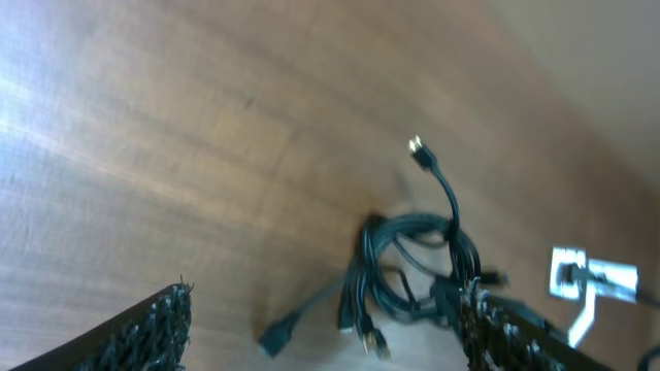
[request] the depth at pixel 636,212, in meters? Number only.
[reply] 0.707
[request] What is the true 3D distance from pixel 325,40 to pixel 177,343, in meters? Number only.
[reply] 0.307
[request] Please tell me whether pixel 421,39 or pixel 639,159 is farther from the camera.
[reply] pixel 639,159
[request] Length of the straight line joining pixel 636,212 and pixel 179,71, in meters? Number only.
[reply] 0.904
[request] For pixel 177,343 and pixel 102,333, how much farther from the camera is the first, in meters? Number only.
[reply] 0.024
